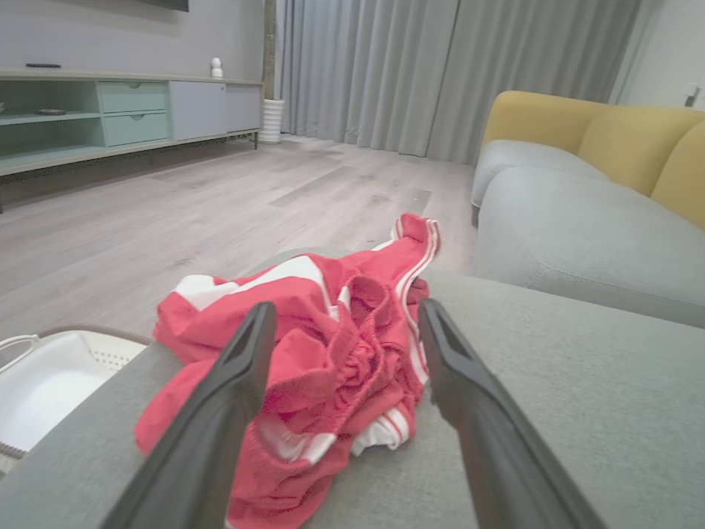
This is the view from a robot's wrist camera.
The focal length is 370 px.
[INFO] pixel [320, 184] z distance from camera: 2281 mm.
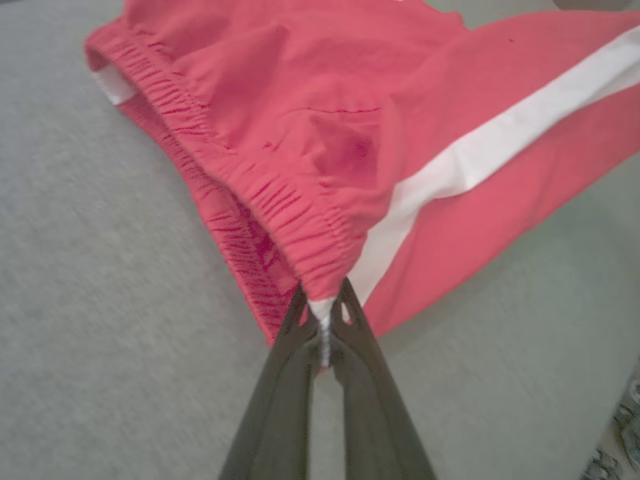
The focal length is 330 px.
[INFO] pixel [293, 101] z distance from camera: 184 mm.
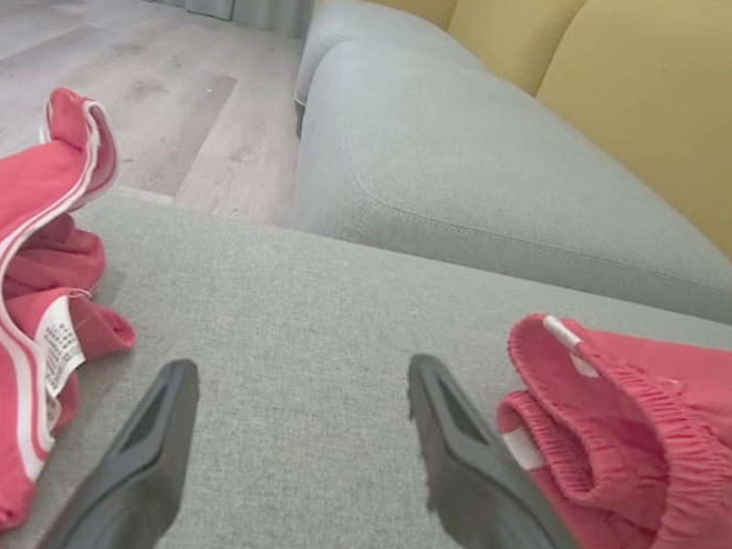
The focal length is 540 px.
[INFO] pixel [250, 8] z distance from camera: 3476 mm.
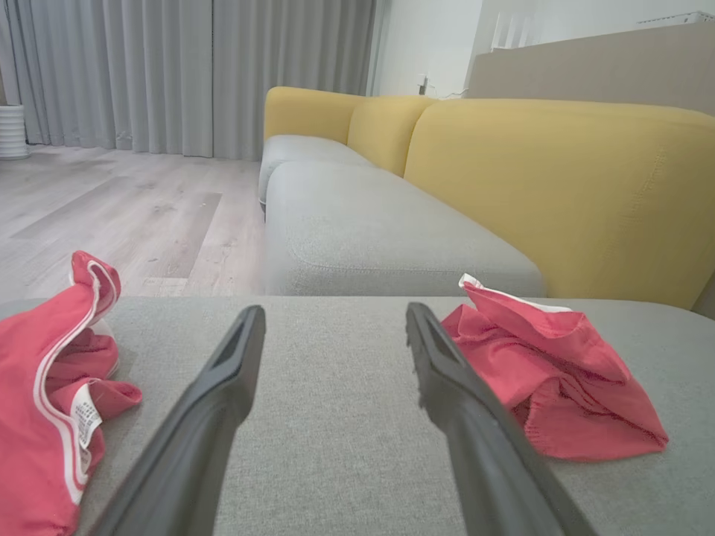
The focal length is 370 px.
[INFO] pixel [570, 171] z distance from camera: 816 mm.
